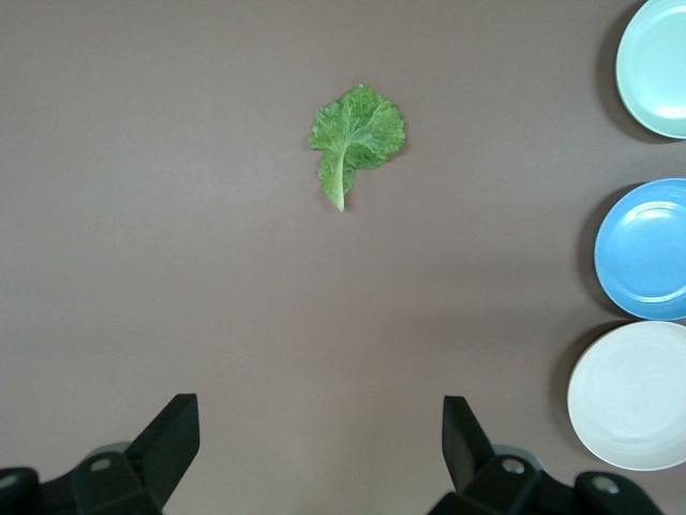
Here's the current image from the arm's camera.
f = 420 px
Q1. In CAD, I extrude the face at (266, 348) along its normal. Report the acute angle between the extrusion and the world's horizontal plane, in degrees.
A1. 90

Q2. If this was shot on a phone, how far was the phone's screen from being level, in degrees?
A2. 7

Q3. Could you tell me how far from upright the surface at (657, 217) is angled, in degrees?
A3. 89

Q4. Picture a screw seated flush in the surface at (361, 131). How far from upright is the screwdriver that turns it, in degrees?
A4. 22

